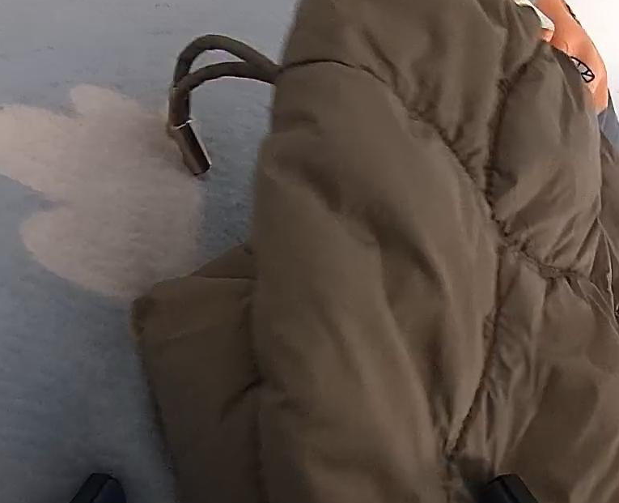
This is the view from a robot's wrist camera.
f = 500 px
I need to know which is nearer the camera, the spot at <63, 122> or the spot at <324, 274>.
A: the spot at <324, 274> B: the spot at <63, 122>
=> A
Depth to the spot at <48, 283>, please.
A: 0.155 m B: 0.108 m C: 0.224 m D: 0.324 m
=> B
The spot at <55, 74> closer than the spot at <455, 227>?
A: No B: Yes
=> A
Which of the two, the spot at <588, 3> or the spot at <220, 25>, is further from the camera?
A: the spot at <588, 3> B: the spot at <220, 25>
=> A
Now find how far the spot at <220, 25> is from the spot at <48, 283>.
A: 0.093 m B: 0.209 m C: 0.062 m D: 0.140 m
=> D
Straight-line distance, the spot at <55, 74> to the spot at <455, 227>?
A: 0.118 m B: 0.305 m C: 0.190 m
=> A
